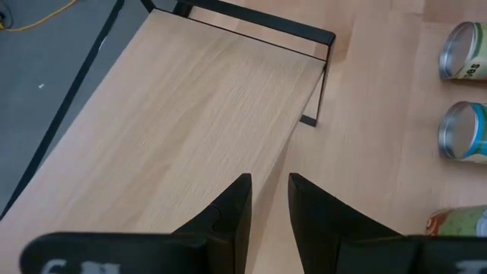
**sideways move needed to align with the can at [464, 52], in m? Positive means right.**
0.249

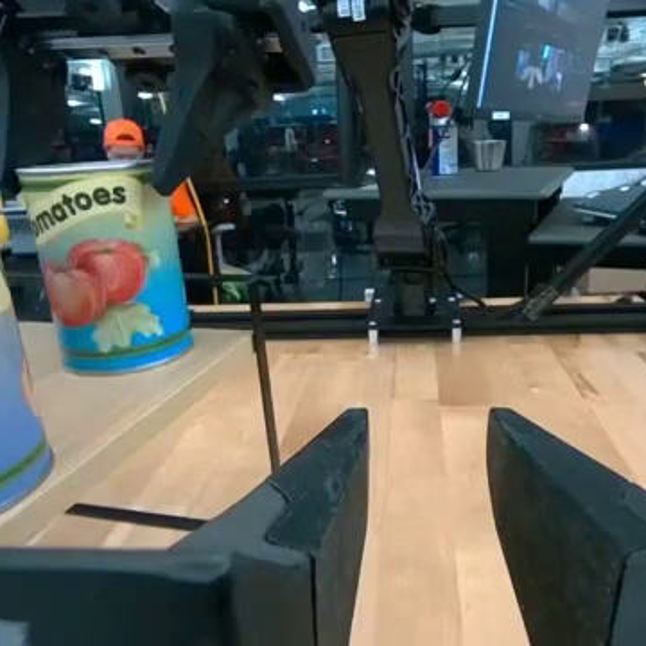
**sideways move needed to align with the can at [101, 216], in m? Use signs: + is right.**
-0.132

